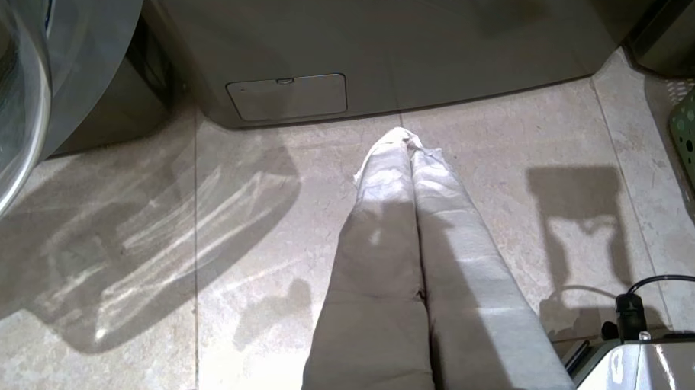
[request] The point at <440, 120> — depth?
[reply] The camera is 79.5cm from the point at <440, 120>.
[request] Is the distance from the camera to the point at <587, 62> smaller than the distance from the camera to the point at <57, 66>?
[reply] No.
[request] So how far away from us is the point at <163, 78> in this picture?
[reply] Estimated at 75.9cm.
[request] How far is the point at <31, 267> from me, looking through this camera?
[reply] The point at <31, 267> sits about 73.2cm away.
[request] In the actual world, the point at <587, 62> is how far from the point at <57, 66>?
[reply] I get 70.8cm.
